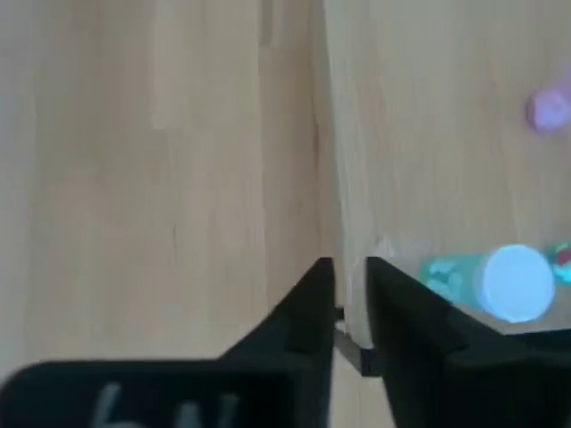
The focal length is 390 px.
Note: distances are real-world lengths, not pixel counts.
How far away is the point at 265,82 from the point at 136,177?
0.470 feet

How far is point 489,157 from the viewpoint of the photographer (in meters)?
0.201

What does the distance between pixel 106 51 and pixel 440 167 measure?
0.314 metres

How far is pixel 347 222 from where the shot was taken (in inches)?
7.61

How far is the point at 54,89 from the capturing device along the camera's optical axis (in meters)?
0.349

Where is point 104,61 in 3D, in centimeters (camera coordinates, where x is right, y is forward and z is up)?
(-16.2, 35.4, 13.7)

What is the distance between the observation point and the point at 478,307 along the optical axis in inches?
5.67

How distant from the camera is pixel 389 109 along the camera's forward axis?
203mm

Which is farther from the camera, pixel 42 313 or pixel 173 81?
pixel 173 81

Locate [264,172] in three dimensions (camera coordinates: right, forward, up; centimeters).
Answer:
(-1.8, 34.4, 3.7)

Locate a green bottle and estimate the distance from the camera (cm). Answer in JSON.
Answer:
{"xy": [506, 282], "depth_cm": 13.4}

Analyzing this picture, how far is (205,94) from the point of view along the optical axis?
353 millimetres

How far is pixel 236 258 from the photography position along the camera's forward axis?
0.334 m

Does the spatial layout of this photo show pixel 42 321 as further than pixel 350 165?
Yes

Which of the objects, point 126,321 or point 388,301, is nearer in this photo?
point 388,301

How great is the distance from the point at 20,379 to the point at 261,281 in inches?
11.78

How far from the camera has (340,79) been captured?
0.204 metres

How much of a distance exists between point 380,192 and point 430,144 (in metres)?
0.039
